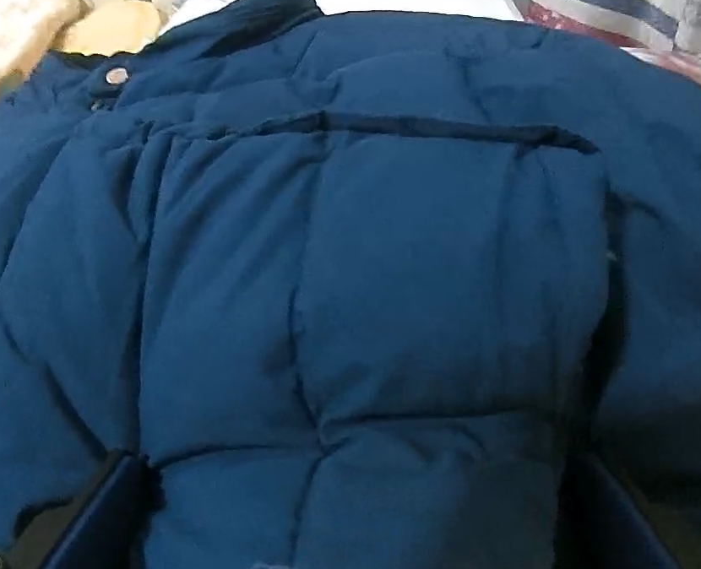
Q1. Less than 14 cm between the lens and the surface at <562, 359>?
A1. yes

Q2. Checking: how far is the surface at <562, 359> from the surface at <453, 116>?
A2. approx. 84 mm

